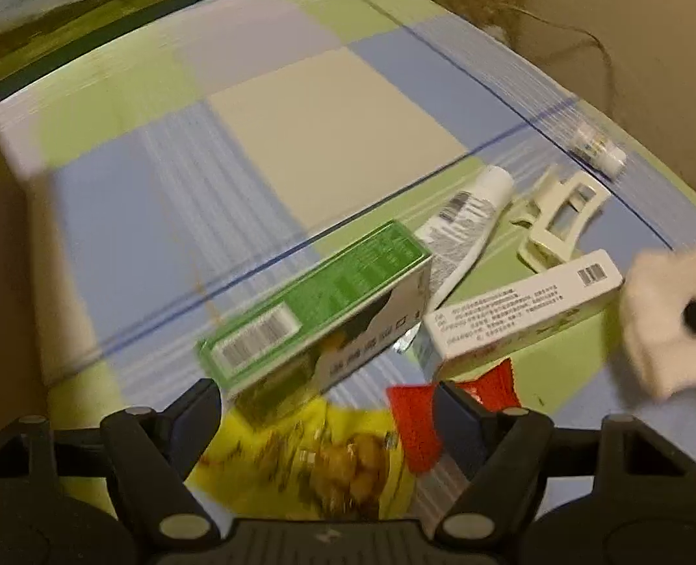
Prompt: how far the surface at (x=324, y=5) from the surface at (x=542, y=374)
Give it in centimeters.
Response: Looks like 41.5 cm.

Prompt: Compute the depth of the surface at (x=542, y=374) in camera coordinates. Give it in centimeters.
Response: The camera is 24.9 cm from the surface at (x=542, y=374).

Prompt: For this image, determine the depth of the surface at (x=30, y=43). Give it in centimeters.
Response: Roughly 34.1 cm.

